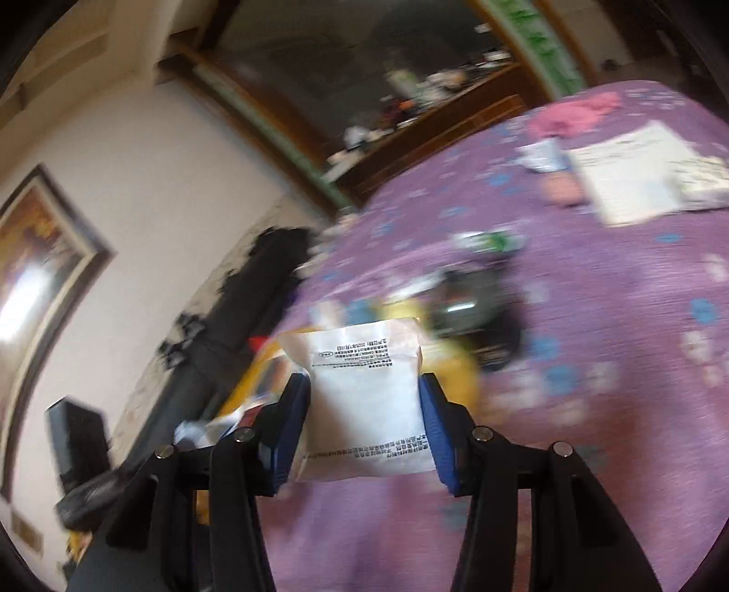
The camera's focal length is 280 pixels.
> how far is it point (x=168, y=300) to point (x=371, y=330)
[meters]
1.559 m
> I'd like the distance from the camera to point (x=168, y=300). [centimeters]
126.0 cm
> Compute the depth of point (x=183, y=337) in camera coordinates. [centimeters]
123.8 cm
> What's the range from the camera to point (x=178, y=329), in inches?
48.5 in
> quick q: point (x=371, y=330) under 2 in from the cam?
No
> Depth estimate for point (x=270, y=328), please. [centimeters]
133.7 cm
